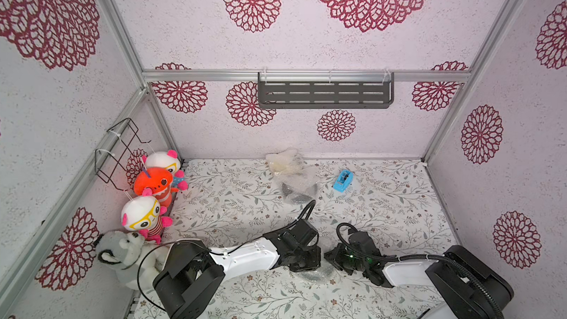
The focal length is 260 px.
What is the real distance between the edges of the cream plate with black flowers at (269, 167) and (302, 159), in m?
0.155
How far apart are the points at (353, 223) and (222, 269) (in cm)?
66.0
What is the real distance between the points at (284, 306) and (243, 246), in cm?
37.2
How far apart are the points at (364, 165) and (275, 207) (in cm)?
47.1
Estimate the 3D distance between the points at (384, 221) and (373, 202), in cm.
10.0
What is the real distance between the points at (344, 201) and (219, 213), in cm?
51.4
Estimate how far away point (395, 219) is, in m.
1.037
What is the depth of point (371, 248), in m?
0.732
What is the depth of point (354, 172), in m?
1.199
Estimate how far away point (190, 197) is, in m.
1.105
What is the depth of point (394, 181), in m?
1.161
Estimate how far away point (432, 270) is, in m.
0.500
